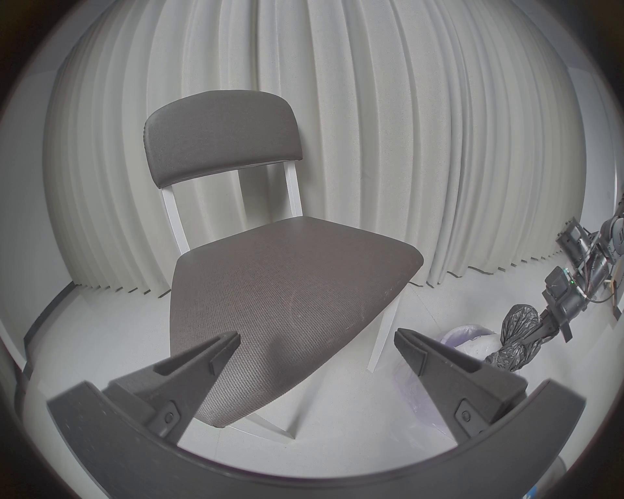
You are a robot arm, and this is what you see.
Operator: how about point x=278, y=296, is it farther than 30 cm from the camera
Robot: No
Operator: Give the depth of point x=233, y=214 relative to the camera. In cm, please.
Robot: 65.4 cm
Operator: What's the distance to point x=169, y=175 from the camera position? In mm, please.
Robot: 263 mm
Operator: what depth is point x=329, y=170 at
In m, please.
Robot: 0.601 m
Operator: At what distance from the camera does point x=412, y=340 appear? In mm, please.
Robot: 74 mm
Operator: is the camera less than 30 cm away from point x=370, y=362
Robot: No
